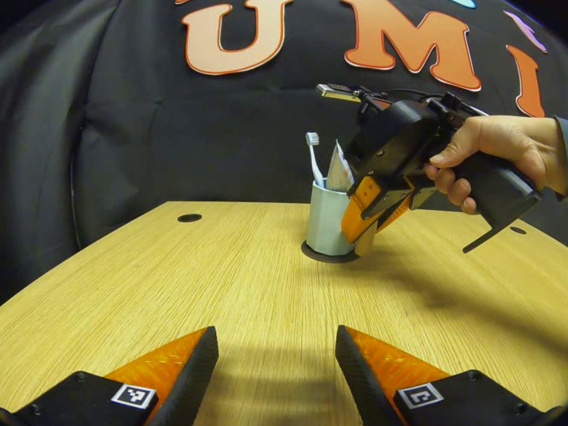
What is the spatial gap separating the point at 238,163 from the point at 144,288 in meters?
0.410

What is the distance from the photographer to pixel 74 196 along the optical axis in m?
0.490

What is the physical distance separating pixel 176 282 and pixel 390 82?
63.5cm

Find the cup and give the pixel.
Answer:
[329,219]

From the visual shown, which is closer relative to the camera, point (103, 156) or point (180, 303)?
point (180, 303)

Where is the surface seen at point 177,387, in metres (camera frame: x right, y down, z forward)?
(-0.042, 0.077, 0.067)

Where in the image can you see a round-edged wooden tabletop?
(262, 296)

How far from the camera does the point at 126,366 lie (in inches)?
2.90

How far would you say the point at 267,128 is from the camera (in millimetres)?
546

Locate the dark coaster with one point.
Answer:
(329, 258)

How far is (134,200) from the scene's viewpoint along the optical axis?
613 mm

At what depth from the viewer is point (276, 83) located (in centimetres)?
49.8

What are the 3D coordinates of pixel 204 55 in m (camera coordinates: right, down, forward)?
(-0.186, -0.445, 0.463)

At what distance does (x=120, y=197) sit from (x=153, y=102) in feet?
1.019

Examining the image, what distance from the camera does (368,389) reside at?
0.074 metres

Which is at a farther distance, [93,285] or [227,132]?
[227,132]

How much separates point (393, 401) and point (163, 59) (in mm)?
757

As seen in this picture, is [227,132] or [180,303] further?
[227,132]

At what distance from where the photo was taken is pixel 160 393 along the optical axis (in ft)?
0.198

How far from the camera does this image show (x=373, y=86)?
1.600ft
